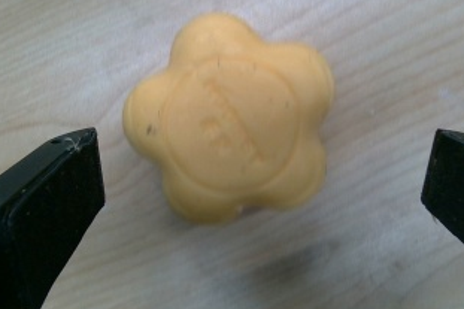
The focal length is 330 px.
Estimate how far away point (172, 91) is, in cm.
9.1
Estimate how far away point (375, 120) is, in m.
0.12
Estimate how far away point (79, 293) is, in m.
0.14
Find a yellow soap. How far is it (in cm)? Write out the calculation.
Position in the image: (224, 115)
Edges: (215, 221), (237, 19)
Apparent size = √((237 - 215)² + (221 - 19)²) = 203 px
Real size ≈ 6.0 cm
Distance from the camera = focal length × real size / apparent size = 330 × 6.0 / 203 = 9.8 cm
